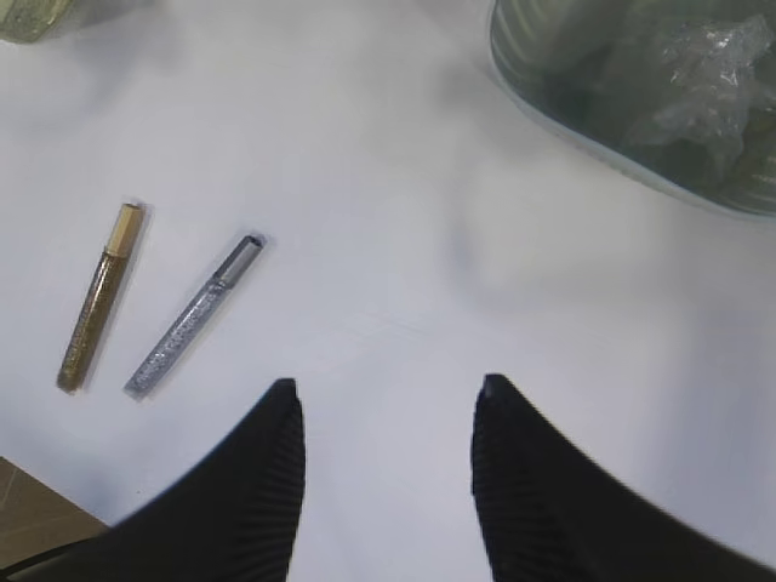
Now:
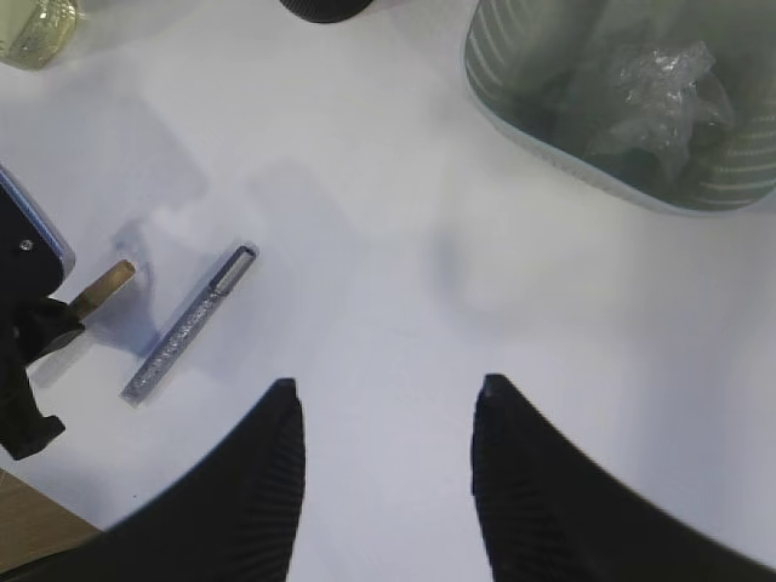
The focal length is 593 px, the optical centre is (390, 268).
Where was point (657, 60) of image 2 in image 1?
[708, 35]
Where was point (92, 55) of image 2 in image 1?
[90, 28]
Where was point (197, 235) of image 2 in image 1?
[200, 224]
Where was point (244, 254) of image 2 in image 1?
[249, 244]
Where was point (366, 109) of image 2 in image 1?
[381, 89]
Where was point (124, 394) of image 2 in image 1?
[127, 389]
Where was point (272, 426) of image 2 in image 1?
on the gripper
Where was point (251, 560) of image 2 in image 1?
on the gripper
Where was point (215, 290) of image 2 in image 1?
[219, 282]
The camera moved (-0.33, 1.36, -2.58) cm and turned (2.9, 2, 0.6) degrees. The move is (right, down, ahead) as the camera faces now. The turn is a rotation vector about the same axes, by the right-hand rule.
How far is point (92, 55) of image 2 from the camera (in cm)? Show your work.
In image 1: (90, 28)
Lens distortion: small
Corrected for the turn = (90, 28) rotated by (-2.9, -2, -0.6) degrees = (67, 61)
Shift in x = 67 − 92 = -25 px
Pixels from centre = 67 − 390 = -323 px
Depth = (focal length × move right − pixels from centre × move ahead) / shift = (593 × (-0.33) − (-323) × (-2.58)) / (-25) = (-195.69 − 833.34) / (-25) = -1029.03 / (-25) = 41.2 cm
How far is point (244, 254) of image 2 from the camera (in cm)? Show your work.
In image 1: (249, 244)
Lens distortion: small
Corrected for the turn = (249, 244) rotated by (-2.9, -2, -0.6) degrees = (227, 276)
Shift in y = 276 − 254 = 22 px
Pixels from centre = 276 − 268 = 8 px
Depth = (focal length × move down − pixels from centre × move ahead) / shift = (593 × 1.36 − 8 × (-2.58)) / 22 = (806.48 − (-20.64)) / 22 = 827.12 / 22 = 37.6 cm
